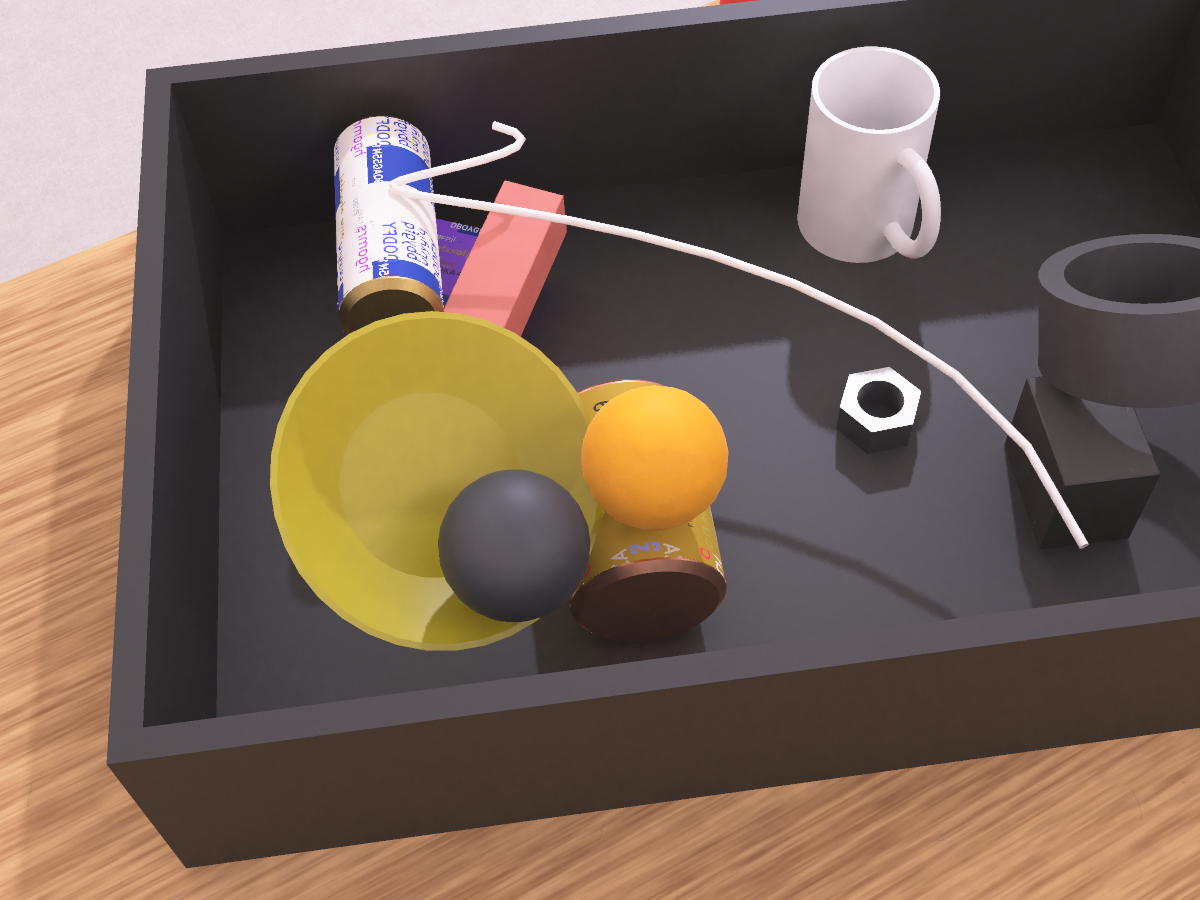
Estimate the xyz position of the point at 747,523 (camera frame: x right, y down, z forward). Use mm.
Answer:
(76, 38, 773)

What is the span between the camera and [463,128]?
2.806 ft

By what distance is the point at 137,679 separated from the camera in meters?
0.60

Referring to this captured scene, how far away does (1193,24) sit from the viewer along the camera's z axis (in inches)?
34.00

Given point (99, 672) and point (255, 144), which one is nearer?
point (99, 672)

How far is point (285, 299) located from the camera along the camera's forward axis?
0.87 meters

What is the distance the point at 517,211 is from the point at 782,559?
224 mm

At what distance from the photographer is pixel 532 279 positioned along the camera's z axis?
0.80 meters

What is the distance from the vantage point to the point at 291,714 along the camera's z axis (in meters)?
0.59

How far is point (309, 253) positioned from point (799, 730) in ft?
1.39

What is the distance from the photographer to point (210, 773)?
1.977 ft

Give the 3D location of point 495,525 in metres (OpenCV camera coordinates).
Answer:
(-0.044, 0.032, 0.629)

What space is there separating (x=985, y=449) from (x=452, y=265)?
30.7cm

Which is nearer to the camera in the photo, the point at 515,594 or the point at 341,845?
the point at 515,594

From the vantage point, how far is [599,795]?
67.6 cm

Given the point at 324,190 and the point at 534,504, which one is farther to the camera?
the point at 324,190

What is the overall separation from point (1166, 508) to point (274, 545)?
18.01 inches
